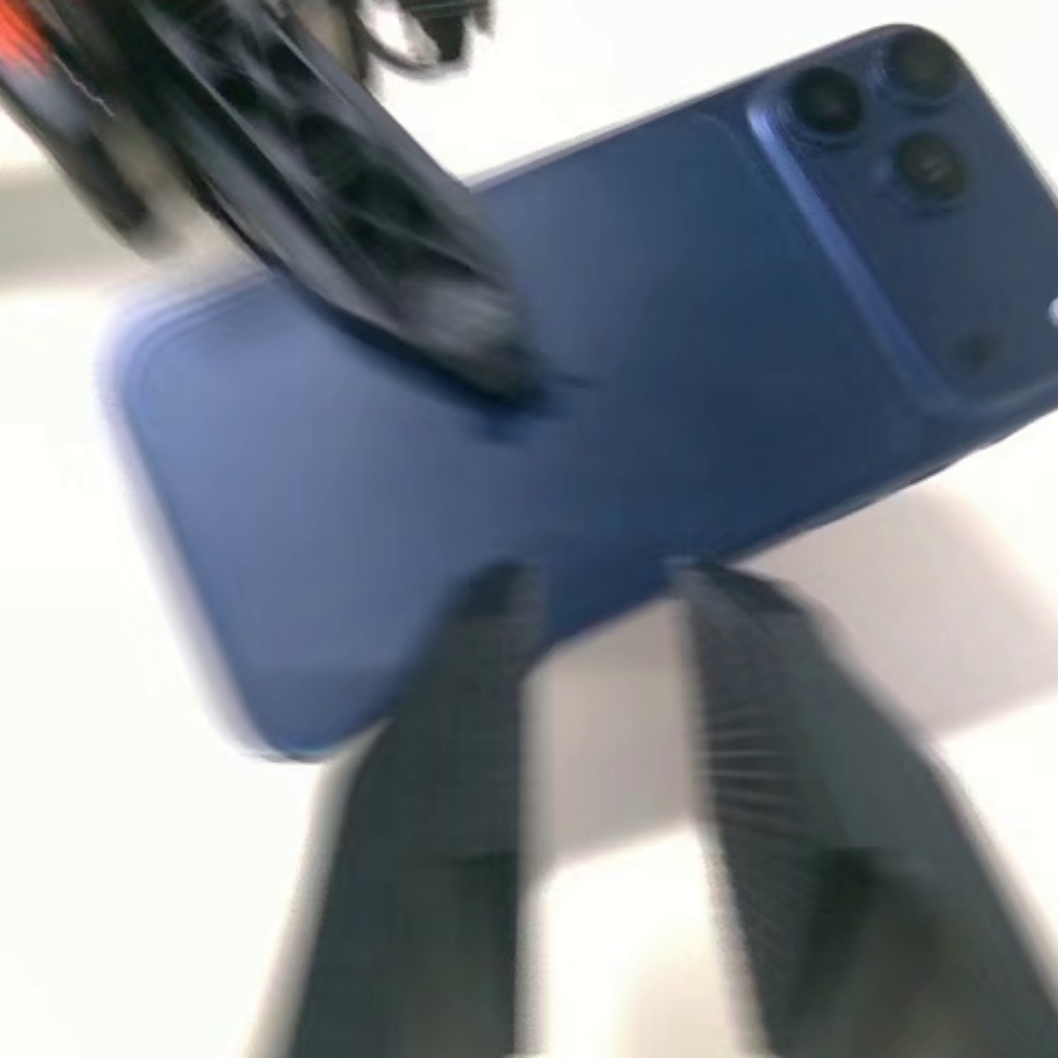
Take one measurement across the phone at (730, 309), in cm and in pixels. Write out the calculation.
Physical span: about 14.1 cm
Edges: (179, 563), (1034, 170)
Span in pixels = sqrt((1034 - 179)^2 + (563 - 170)^2) = 941 px
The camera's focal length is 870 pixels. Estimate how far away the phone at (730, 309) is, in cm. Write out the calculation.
Distance from the camera = focal length * physical span / span in pixels = 870 * 14.1 / 941 = 13.0 cm
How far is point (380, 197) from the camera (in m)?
0.122
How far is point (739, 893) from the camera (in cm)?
7.7
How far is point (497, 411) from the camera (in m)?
0.118
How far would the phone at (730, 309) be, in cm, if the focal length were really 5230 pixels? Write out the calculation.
Distance from the camera = focal length * physical span / span in pixels = 5230 * 14.1 / 941 = 78.4 cm
